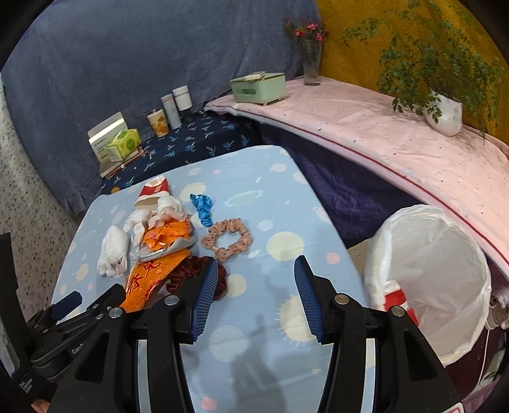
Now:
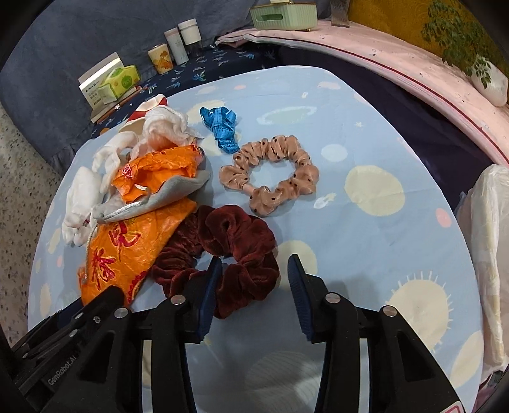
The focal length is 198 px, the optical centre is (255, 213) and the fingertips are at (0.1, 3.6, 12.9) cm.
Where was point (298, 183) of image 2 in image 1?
[237, 246]
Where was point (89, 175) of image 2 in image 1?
[118, 231]
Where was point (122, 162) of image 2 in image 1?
[145, 228]
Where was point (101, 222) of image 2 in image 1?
[138, 261]
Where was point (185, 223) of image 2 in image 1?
[184, 261]
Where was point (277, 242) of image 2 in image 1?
[227, 274]
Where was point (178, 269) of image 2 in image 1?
[180, 283]
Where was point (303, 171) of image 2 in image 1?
[242, 239]
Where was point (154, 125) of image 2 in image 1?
[164, 210]
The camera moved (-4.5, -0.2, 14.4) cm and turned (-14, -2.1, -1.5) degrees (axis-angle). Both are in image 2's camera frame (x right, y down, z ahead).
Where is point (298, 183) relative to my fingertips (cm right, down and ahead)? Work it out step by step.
Same point in image 1: (237, 246)
Lens distortion: small
Corrected for the turn = (237, 246) rotated by (14, 2.1, 1.5) degrees = (244, 197)
Disparity in x = 244 - 298 = -54 px
Pixels from centre = 244 - 255 = -11 px
Depth = (focal length * move right - pixels from centre * move ahead) / disparity = (198 * (-4.5) - (-11) * 14.4) / (-54) = (-891 - (-158.4)) / (-54) = -732.6 / (-54) = 13.6 cm
Right of the camera = (x - centre x) * depth / focal length = (298 - 255) * 13.6 / 198 = 3.0 cm
Down from the camera = (y - centre y) * depth / focal length = (183 - 213) * 13.6 / 198 = -2.1 cm
Offset = (right, down, depth) - fingertips = (3.0, -2.1, 13.6) - (0.1, 3.6, 12.9) = (2.9, -5.7, 0.7) cm
Would closing now pinch that exact spot? no
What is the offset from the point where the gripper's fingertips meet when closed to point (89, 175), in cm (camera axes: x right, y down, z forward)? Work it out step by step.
Same point in image 1: (118, 231)
Lens distortion: too large to triangulate
Estimated depth ~ 17.6 cm
Right of the camera ~ -20.7 cm
Down from the camera ~ -4.8 cm
Offset = (right, down, depth) - fingertips = (-20.7, -4.8, 17.6) - (0.1, 3.6, 12.9) = (-20.8, -8.4, 4.7) cm
Would closing now pinch that exact spot? no
